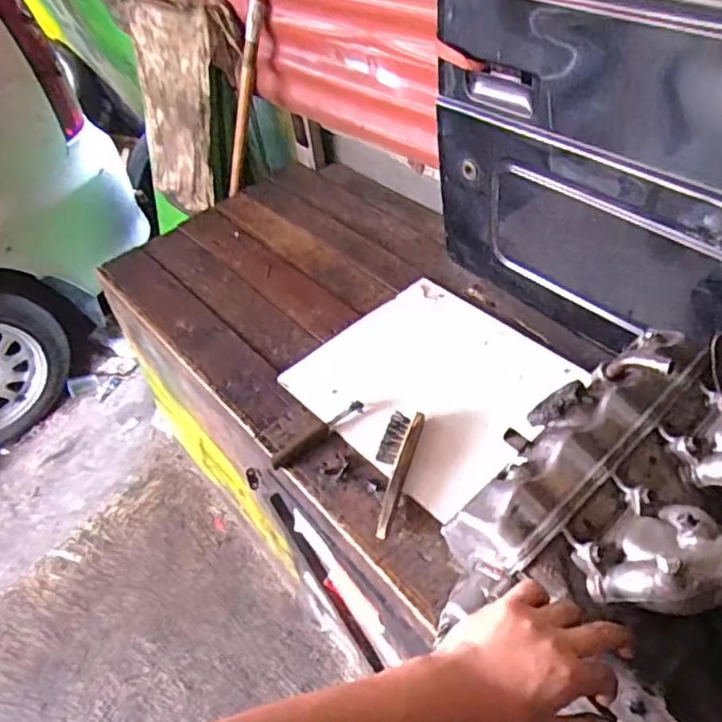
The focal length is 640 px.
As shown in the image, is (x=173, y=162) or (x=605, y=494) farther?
(x=173, y=162)

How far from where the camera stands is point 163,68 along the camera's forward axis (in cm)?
157.7

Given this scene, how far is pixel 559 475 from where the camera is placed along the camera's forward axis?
22.12 inches

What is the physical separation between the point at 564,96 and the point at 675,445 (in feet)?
1.740

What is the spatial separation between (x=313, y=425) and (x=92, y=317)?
4.440 feet

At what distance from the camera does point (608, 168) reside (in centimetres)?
88.5

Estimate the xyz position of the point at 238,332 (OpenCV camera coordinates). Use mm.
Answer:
(-225, -52, 1176)

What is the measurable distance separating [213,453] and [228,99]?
82.0cm

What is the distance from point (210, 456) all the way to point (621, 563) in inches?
45.41

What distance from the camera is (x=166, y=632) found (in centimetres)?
146.9

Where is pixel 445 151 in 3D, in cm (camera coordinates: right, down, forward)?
(14.1, -35.0, 106.5)

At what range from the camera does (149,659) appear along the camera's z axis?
141.2cm

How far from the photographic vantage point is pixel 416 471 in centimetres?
92.7

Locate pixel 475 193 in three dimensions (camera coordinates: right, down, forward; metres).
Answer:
(0.194, -0.283, 1.076)

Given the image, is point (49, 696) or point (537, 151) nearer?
point (537, 151)

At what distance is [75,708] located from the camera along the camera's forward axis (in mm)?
1363

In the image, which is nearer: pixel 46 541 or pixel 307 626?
pixel 307 626

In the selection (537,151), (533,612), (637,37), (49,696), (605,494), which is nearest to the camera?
(533,612)

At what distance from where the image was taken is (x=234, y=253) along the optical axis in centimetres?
133.4

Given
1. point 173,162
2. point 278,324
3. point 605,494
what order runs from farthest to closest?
point 173,162, point 278,324, point 605,494

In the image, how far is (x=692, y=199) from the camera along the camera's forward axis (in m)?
0.804

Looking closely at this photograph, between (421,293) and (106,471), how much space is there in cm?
127.6

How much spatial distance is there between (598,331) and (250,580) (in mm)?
1002
